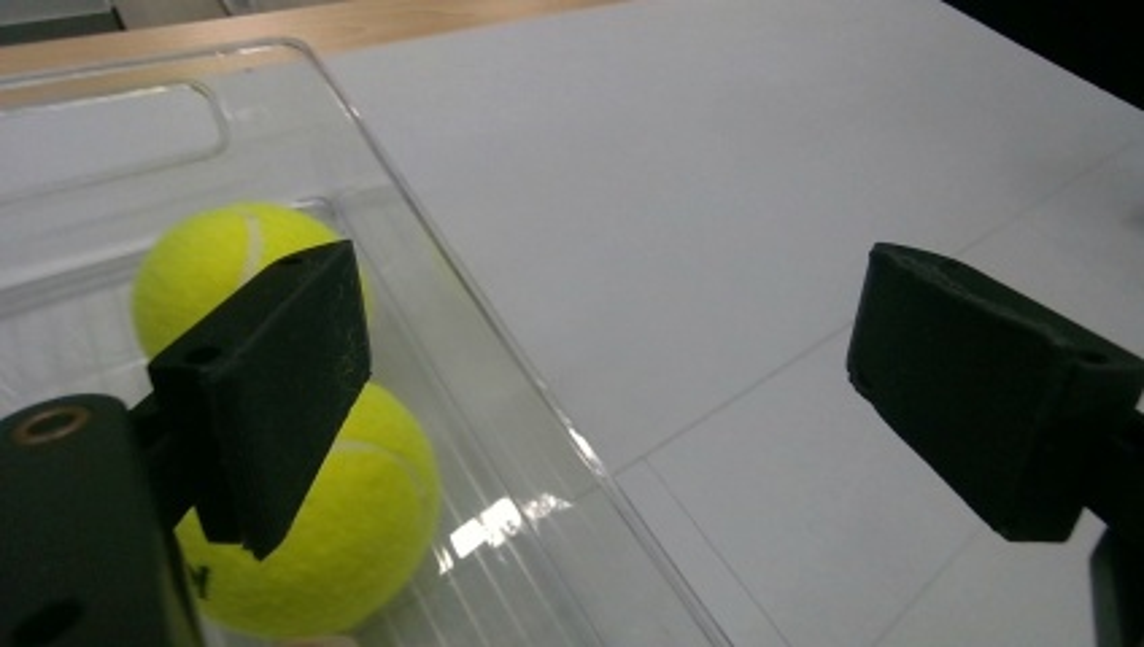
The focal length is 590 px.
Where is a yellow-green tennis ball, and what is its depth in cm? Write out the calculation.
Location: (227, 241)
Edges: (132, 311), (289, 211)
Span in pixels = sqrt((289 - 132)^2 + (311 - 211)^2) = 186 px
Real span: about 5.3 cm
Depth = focal length * real span / span in pixels = 590 * 5.3 / 186 = 16.8 cm
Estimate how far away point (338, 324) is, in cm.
8.9
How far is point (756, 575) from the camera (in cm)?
19.7
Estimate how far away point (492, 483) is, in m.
0.20
